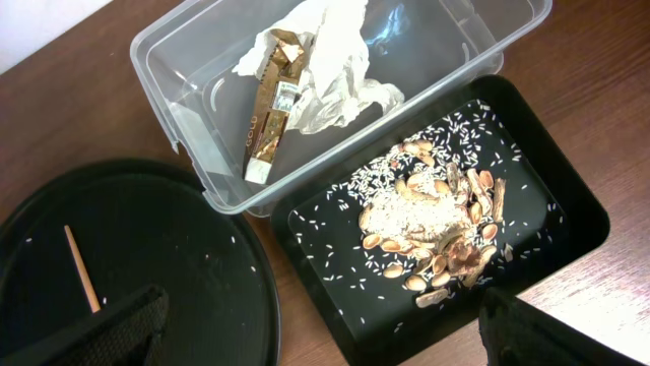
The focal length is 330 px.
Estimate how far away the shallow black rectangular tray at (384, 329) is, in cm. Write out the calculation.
Actual span ≈ 27.4 cm
Edges: (311, 295), (559, 148)
Span in pixels = √((559 - 311)² + (295 - 148)²) = 288 px
Depth = focal length × actual span / span in pixels = 330 × 27.4 / 288 = 31.4 cm
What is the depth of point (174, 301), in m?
0.363
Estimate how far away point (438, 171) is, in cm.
34.5
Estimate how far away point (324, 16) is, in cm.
34.5
